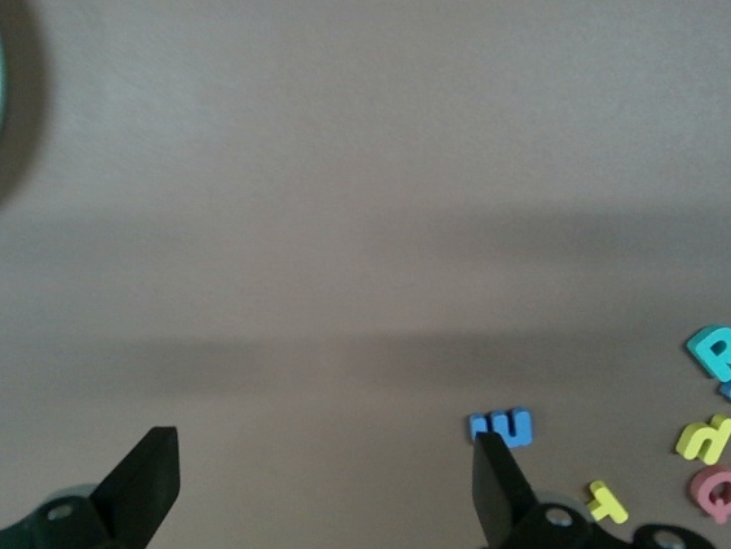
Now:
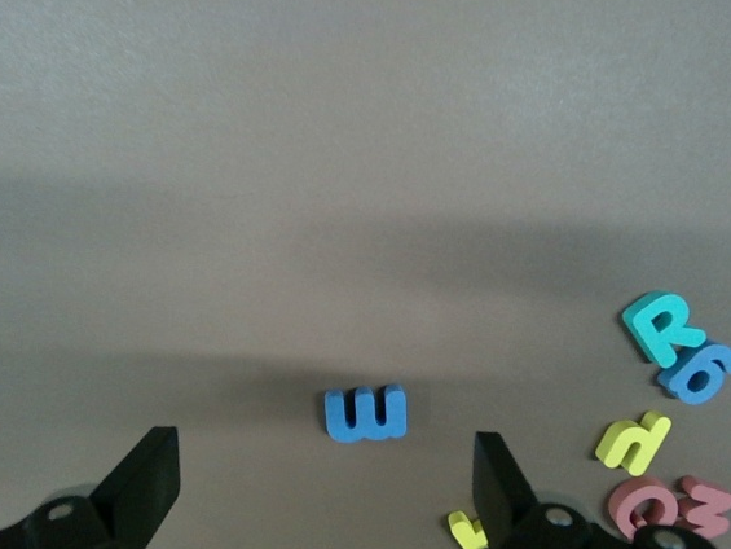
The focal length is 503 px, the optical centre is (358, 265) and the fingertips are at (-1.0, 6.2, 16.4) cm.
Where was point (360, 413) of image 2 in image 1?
[496, 429]
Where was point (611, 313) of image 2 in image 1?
[677, 344]
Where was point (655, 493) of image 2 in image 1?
[728, 478]
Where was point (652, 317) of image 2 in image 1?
[710, 345]
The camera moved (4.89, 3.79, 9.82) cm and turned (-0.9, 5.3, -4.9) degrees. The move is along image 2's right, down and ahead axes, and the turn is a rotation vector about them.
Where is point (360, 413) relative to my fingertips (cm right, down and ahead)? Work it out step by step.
In image 1: (496, 429)
Lens distortion: small
With the camera's turn undone = (496, 429) rotated by (0.9, -5.3, 4.9) degrees = (433, 426)
Disparity in x = 433 - 360 = 73 px
Pixels from centre = 433 - 358 = 75 px
Depth = (focal length * move right - pixels from centre * move ahead) / disparity = (503 * 4.89 - 75 * 9.82) / 73 = (2459.67 - 736.5) / 73 = 1723.17 / 73 = 23.6 cm
Right of the camera = (x - centre x) * depth / focal length = (360 - 358) * 23.6 / 503 = 0.1 cm
Down from the camera = (y - centre y) * depth / focal length = (413 - 265) * 23.6 / 503 = 6.9 cm
From the fingertips = (right, down, depth) - fingertips = (0.1, 6.9, 23.6) - (-1.0, 6.2, 16.4) = (1.1, 0.7, 7.2) cm
If I closed now, would that point be between the fingertips? no
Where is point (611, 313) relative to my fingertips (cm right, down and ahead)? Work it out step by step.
In image 1: (677, 344)
Lens distortion: small
With the camera's turn undone = (677, 344) rotated by (0.9, -5.3, 4.9) degrees = (608, 356)
Disparity in y = 356 - 313 = 43 px
Pixels from centre = 356 - 265 = 91 px
Depth = (focal length * move down - pixels from centre * move ahead) / disparity = (503 * 3.79 - 91 * 9.82) / 43 = (1906.37 - 893.62) / 43 = 1012.75 / 43 = 23.6 cm
Right of the camera = (x - centre x) * depth / focal length = (611 - 358) * 23.6 / 503 = 11.9 cm
Down from the camera = (y - centre y) * depth / focal length = (313 - 265) * 23.6 / 503 = 2.3 cm
From the fingertips = (right, down, depth) - fingertips = (11.9, 2.3, 23.6) - (-1.0, 6.2, 16.4) = (12.9, -3.9, 7.2) cm
If I closed now, would that point be between the fingertips? no
